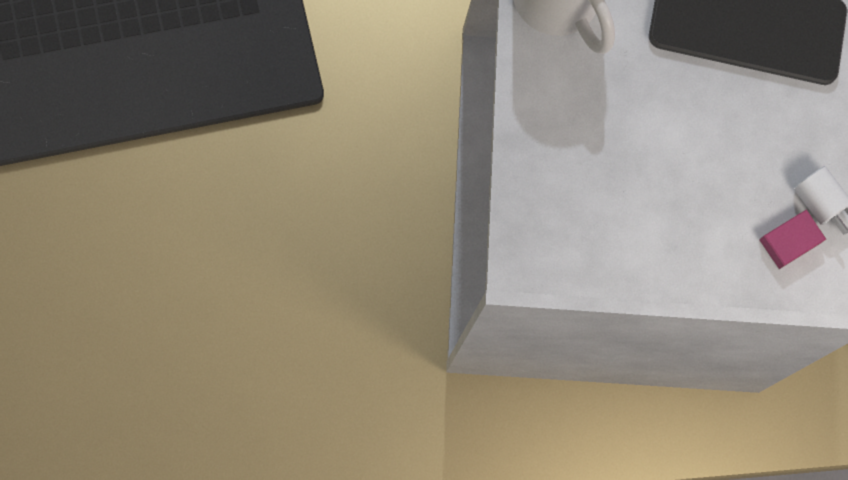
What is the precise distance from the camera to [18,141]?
1510mm

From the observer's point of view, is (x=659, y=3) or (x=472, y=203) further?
(x=472, y=203)

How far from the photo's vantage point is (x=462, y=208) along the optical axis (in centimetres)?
153.2

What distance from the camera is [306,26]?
1562 mm

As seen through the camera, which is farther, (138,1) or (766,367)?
(138,1)

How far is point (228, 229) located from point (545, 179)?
39.1 cm

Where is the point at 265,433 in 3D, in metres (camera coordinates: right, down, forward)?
(-0.143, 0.175, 1.475)

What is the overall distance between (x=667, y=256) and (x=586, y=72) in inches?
6.18

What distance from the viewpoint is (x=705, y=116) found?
4.155 feet

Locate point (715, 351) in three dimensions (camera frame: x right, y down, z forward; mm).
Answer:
(240, 92, 1343)

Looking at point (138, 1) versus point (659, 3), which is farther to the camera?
point (138, 1)

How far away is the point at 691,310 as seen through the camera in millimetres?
1226

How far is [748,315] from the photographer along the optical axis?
1229 millimetres

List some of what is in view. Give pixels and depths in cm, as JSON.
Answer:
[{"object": "mug", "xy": [570, 19], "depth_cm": 124.1}]

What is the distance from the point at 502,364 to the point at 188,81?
0.401 m

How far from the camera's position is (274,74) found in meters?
1.548

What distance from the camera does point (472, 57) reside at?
1.570 m

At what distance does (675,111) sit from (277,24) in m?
0.459
